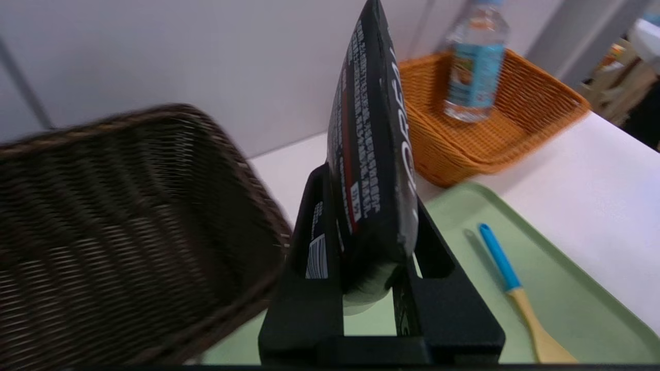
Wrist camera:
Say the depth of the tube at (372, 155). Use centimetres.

about 7.5 centimetres

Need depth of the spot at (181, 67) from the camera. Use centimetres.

about 27.3 centimetres

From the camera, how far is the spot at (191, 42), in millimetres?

about 264 millimetres

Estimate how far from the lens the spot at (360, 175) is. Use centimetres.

about 7.7 centimetres

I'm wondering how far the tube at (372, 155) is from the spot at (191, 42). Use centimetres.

about 24.9 centimetres

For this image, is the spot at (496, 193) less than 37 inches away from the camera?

yep

